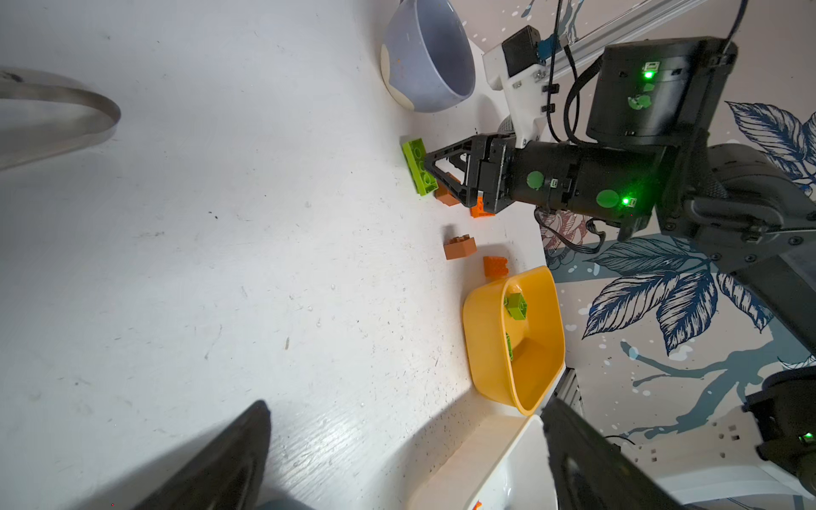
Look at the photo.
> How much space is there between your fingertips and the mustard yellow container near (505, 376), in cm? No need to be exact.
My estimate: 29 centimetres.
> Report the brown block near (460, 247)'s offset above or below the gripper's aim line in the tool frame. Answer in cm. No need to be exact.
It's 8 centimetres down.
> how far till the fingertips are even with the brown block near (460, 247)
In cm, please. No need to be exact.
Close to 27 centimetres.
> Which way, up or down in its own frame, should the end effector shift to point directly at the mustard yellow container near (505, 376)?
Go down.
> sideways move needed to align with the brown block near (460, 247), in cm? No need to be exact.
From here, 7 centimetres to the right.
